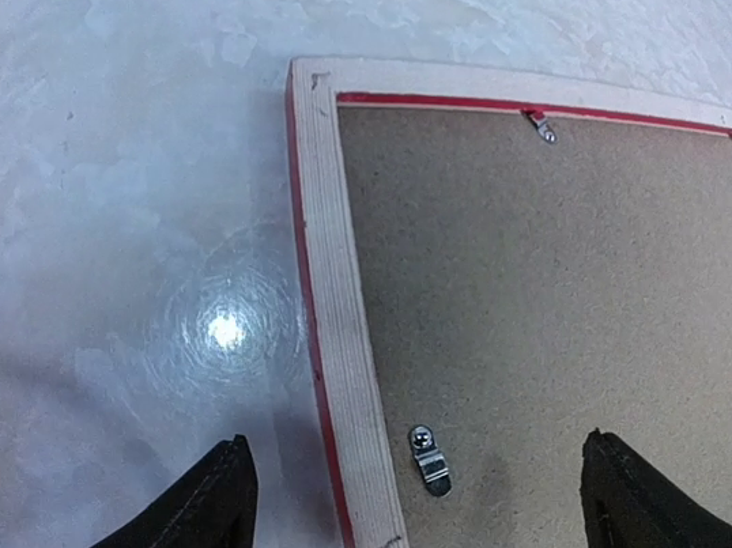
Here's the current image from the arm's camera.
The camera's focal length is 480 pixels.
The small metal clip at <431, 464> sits 4.5 cm from the gripper's fingertips.
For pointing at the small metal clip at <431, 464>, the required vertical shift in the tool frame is down.
